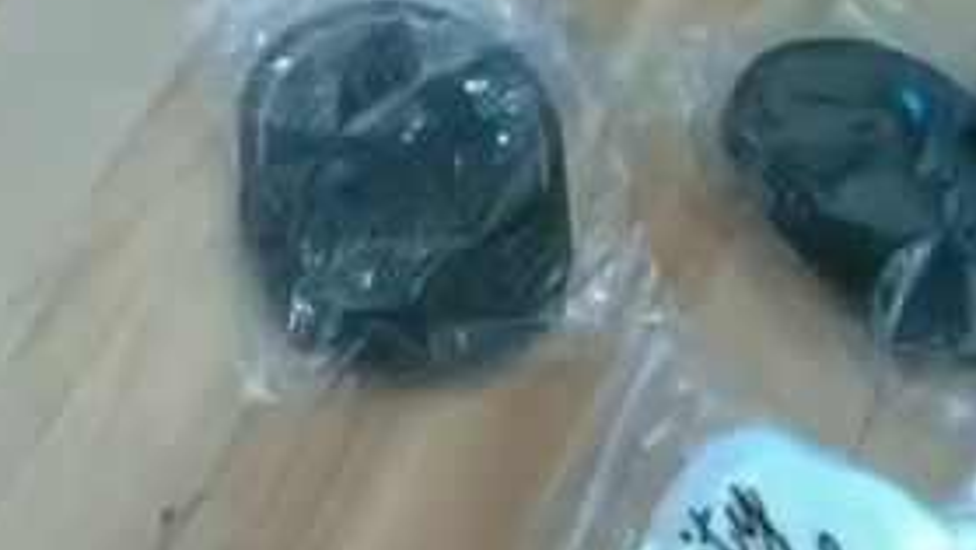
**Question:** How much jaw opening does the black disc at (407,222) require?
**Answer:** My estimate is 73 mm.

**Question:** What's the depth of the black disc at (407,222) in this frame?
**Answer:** Around 242 mm.

